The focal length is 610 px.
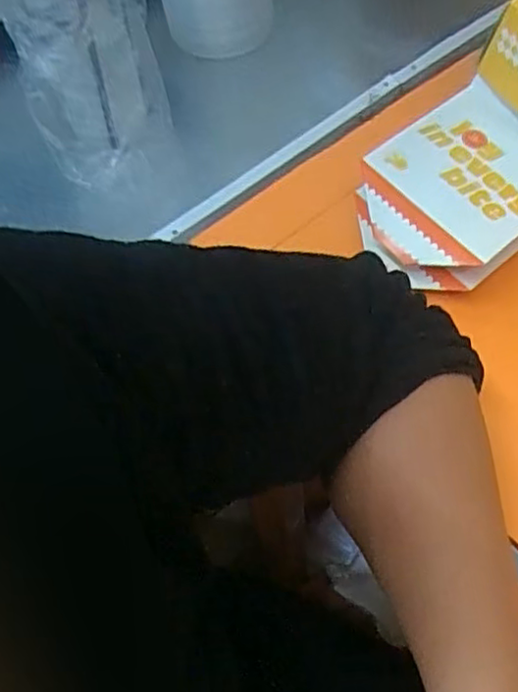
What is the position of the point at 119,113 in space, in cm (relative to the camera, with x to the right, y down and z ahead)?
(-9.3, -15.5, 53.8)

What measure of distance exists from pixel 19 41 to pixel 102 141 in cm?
7.4

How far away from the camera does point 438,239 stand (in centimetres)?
40.4

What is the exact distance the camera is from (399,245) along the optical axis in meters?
0.411

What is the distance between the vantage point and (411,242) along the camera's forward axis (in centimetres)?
41.3

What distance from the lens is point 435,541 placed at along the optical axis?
269mm

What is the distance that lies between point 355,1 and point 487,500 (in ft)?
2.650

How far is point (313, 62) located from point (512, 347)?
0.685 metres

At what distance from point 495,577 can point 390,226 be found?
0.806ft

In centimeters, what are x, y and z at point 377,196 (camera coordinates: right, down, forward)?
(8.2, -8.7, 43.0)

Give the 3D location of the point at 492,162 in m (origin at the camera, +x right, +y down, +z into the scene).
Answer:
(0.160, -0.113, 0.436)

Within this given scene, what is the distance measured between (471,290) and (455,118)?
11.9 cm

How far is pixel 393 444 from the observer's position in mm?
288

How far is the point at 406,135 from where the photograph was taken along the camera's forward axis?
456 mm

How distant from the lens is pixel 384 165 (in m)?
0.433

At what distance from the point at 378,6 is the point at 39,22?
567mm

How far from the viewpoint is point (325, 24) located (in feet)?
3.074

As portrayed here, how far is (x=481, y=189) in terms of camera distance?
1.371 feet
